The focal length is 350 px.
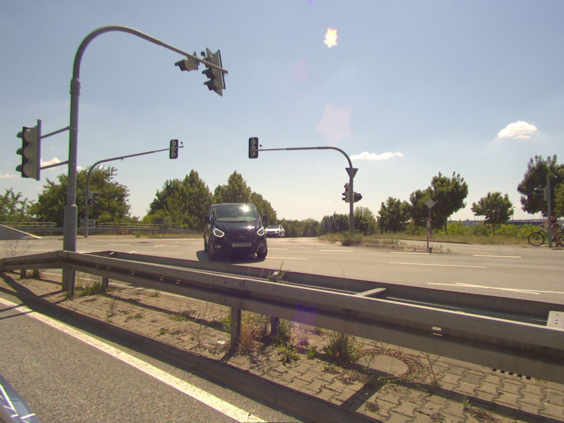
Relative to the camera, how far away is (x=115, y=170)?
35.9m

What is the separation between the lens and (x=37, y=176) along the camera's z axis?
774 cm

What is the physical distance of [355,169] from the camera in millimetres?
20738

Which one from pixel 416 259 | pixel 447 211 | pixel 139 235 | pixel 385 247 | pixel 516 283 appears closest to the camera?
pixel 516 283

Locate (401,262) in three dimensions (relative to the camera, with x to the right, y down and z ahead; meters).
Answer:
(3.83, 1.58, 11.33)

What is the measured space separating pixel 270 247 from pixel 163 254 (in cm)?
545

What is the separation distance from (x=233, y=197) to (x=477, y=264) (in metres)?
36.8

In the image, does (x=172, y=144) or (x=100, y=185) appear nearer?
(x=172, y=144)

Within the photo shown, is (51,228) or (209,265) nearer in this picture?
(209,265)

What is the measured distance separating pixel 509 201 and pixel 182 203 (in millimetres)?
42278

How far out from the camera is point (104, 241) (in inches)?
904

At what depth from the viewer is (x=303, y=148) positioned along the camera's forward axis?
2146 centimetres

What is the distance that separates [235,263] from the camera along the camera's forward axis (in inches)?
439

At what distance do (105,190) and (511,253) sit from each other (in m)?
32.6

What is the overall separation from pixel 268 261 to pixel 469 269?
577 centimetres

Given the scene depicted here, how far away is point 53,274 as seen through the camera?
903 centimetres

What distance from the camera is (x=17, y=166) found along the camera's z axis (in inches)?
310

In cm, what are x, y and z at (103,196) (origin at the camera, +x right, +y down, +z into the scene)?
(-1717, -136, 3359)

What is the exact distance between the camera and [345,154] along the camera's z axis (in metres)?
20.7

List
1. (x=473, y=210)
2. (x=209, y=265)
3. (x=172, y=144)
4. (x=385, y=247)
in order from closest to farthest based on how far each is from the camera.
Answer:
(x=209, y=265), (x=385, y=247), (x=172, y=144), (x=473, y=210)

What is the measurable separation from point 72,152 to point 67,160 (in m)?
0.33

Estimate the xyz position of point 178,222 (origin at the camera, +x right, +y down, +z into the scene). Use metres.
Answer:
(-11.94, 1.19, 40.25)

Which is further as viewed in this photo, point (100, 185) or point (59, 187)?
point (100, 185)
